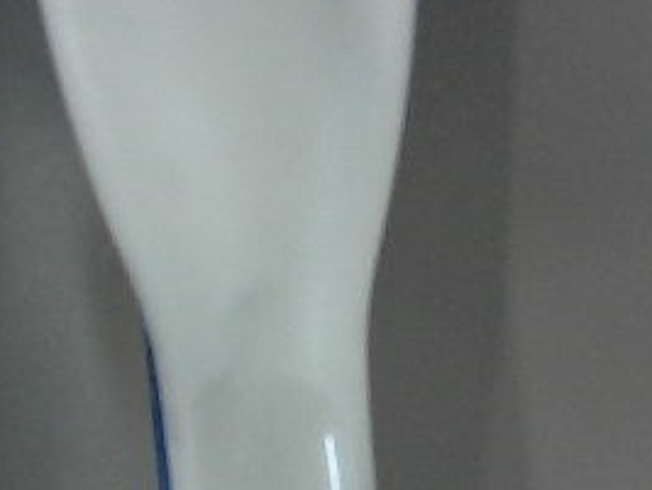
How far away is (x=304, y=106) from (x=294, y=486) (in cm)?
6.1

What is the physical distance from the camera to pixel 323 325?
0.493 ft

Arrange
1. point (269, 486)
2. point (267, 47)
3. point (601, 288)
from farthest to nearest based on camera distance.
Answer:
point (601, 288), point (269, 486), point (267, 47)

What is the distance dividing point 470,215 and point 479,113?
0.016 meters

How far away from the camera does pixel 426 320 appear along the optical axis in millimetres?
184

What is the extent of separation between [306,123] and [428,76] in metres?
0.045

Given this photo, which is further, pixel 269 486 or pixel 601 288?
pixel 601 288

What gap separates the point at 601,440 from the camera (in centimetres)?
19.4

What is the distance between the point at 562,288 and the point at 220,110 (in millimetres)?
77

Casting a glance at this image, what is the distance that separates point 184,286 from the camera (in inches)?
5.65

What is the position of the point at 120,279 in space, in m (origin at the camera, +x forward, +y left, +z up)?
(0.177, 0.032, -0.005)

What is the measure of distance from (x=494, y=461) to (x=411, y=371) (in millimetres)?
23

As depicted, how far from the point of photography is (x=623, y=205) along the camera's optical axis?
0.591ft

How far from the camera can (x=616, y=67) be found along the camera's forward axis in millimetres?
173

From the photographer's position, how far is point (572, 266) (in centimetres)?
18.3

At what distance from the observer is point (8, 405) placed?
0.598ft

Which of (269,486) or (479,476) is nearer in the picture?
(269,486)

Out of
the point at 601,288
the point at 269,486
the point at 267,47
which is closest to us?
the point at 267,47

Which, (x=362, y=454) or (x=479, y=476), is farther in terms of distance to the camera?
(x=479, y=476)

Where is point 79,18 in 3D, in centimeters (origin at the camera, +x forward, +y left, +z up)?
(12.4, 2.7, 2.4)

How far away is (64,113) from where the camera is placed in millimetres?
167

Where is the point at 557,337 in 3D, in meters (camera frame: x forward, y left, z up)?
(0.187, -0.038, -0.015)
